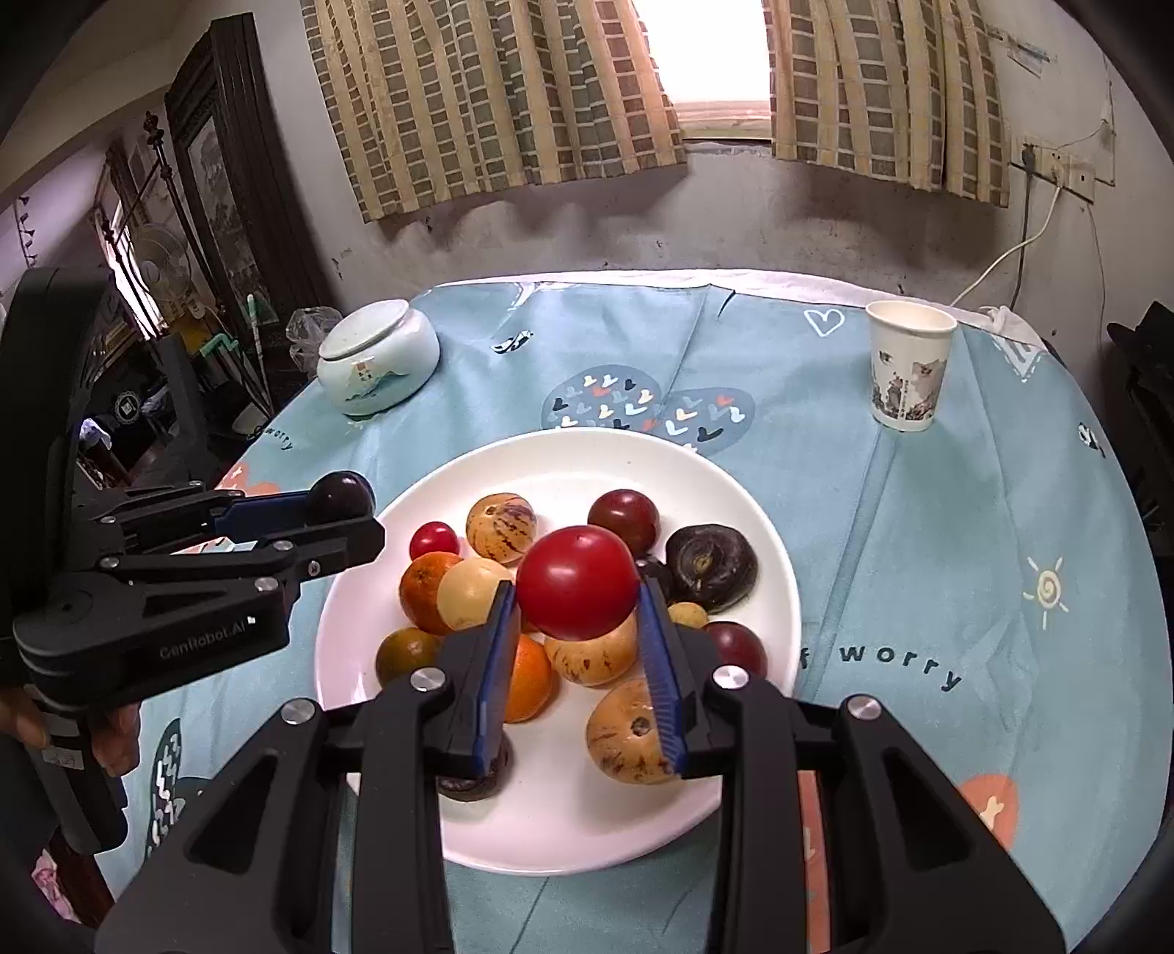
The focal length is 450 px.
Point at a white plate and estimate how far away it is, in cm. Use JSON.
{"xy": [560, 816], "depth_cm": 15.8}
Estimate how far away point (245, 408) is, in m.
2.019
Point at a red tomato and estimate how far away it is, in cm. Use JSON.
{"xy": [577, 577], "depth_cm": 11.0}
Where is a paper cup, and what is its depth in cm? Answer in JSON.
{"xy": [910, 336], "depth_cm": 22.5}
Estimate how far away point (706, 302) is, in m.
0.426
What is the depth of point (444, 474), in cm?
29.4
